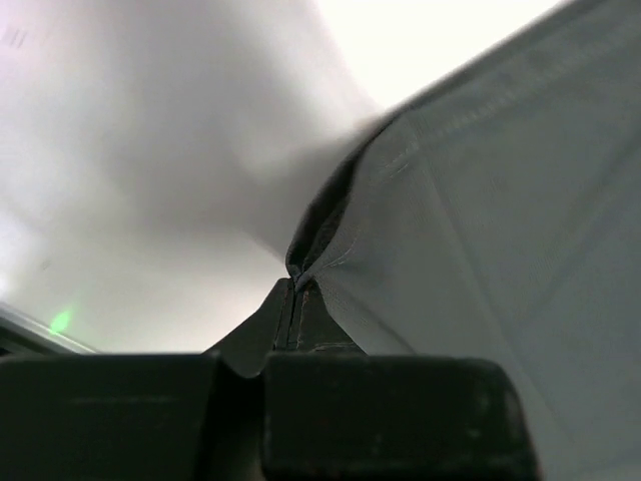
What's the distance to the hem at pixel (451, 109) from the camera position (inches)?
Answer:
5.6 in
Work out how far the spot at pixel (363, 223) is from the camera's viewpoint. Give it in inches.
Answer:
6.5 in
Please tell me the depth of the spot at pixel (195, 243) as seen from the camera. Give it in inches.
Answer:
7.1 in
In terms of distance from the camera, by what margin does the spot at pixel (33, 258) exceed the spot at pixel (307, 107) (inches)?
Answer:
1.6 in
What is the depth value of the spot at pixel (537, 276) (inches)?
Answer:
7.2 in
